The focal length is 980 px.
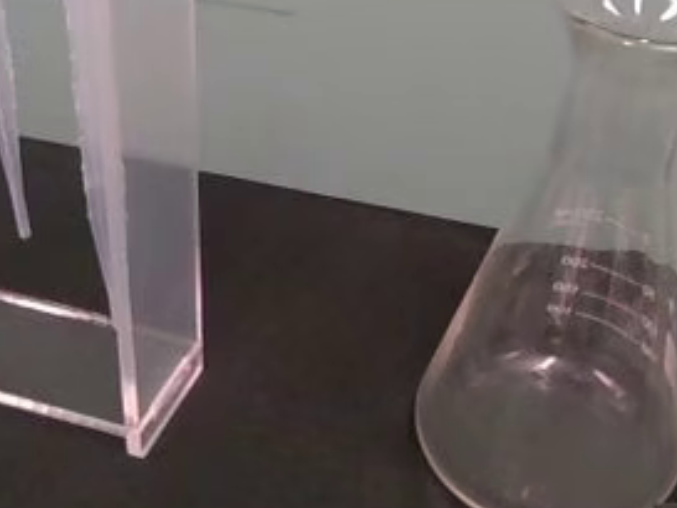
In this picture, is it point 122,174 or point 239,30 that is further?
point 239,30

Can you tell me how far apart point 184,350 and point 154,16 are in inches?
4.46

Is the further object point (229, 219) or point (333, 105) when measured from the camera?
point (333, 105)

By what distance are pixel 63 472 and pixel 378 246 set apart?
0.513 ft

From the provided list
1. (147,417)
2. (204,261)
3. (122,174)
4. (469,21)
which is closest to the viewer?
(122,174)

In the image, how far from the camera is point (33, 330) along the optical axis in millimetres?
339

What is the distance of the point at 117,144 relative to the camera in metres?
0.244

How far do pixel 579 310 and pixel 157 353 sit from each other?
0.124 meters

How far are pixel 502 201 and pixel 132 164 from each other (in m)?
0.470

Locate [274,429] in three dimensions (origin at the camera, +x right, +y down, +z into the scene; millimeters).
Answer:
(-20, 55, 313)

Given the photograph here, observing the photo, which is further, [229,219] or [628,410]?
[229,219]

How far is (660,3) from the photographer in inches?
9.10

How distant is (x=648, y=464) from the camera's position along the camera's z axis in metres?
0.282

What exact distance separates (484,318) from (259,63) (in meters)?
0.458

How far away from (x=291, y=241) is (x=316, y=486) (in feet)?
0.423

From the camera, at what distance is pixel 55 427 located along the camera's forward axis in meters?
0.310

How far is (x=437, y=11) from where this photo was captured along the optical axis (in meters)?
0.632

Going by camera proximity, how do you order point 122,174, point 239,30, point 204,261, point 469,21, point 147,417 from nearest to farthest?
point 122,174 → point 147,417 → point 204,261 → point 469,21 → point 239,30

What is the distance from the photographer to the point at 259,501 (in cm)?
29.0

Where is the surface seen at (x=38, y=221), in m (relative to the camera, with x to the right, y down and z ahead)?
(-0.120, -0.013, 0.398)

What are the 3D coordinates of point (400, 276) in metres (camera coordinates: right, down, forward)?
(0.025, 0.008, 0.383)

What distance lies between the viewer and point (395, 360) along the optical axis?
0.342 m

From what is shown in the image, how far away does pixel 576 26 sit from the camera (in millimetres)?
227
